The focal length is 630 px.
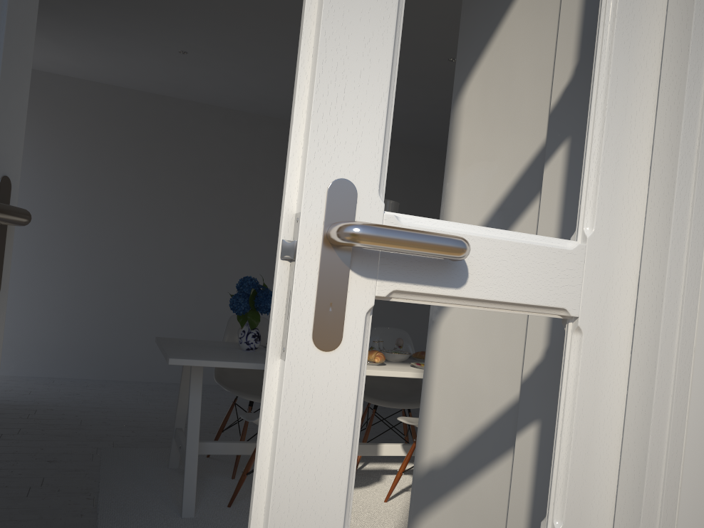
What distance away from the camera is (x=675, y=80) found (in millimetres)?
956

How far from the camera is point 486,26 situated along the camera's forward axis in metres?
1.71

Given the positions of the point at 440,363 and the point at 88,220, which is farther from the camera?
the point at 88,220

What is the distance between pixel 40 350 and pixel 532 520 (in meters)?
5.09

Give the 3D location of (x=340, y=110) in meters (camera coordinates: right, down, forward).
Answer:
(-0.01, -0.19, 0.80)

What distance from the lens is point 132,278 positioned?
5.61 m

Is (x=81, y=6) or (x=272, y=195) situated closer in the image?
(x=81, y=6)

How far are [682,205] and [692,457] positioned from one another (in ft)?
1.23

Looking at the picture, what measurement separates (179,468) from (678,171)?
2.89 meters

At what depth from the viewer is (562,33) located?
134 cm

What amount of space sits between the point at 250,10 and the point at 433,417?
2903 millimetres

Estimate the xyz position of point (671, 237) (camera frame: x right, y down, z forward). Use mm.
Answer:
(467, -38, 926)

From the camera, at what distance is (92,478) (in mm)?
2917

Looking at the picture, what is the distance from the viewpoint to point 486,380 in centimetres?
151

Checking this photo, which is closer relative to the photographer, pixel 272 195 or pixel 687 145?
pixel 687 145

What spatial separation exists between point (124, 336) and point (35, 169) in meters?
1.59

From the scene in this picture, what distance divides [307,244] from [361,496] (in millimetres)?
2548

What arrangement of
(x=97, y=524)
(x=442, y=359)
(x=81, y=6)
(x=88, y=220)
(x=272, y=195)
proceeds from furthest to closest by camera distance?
(x=272, y=195), (x=88, y=220), (x=81, y=6), (x=97, y=524), (x=442, y=359)

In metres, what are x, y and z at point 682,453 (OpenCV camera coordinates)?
(0.50, 0.28, 0.94)

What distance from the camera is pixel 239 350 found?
9.86ft

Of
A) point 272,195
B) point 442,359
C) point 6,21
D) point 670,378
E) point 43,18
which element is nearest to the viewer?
point 670,378

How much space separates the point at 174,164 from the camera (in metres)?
5.75

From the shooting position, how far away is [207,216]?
19.2 feet
